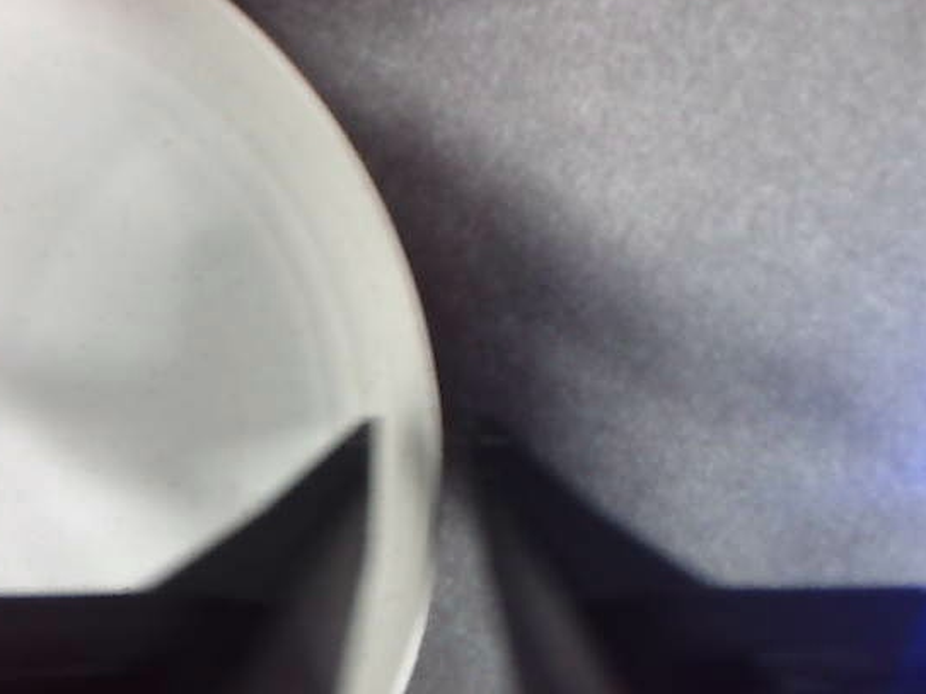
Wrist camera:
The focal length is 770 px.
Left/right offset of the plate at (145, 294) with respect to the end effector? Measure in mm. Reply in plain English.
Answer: The TCP must translate sideways to align with the plate at (145, 294), by 52 millimeters left.
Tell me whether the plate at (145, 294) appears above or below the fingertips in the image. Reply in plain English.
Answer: In the image, the plate at (145, 294) is above the fingertips.
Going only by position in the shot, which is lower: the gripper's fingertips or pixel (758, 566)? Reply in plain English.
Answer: Pixel (758, 566) is lower in the shot.
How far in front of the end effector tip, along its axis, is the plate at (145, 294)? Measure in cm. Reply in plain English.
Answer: The plate at (145, 294) lies ahead of the gripper tips, along the gripper axis, by 2 centimeters.
